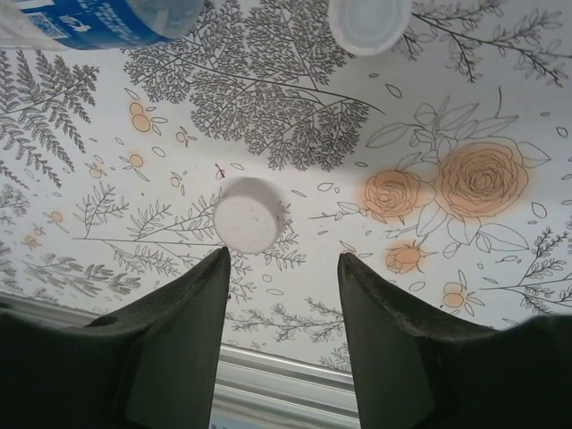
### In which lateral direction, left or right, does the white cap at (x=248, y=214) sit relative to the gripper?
left

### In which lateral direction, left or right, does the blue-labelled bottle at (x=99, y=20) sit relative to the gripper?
left

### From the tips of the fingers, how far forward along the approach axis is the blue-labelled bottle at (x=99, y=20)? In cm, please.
4.7cm

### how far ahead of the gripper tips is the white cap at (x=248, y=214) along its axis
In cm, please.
3.9cm

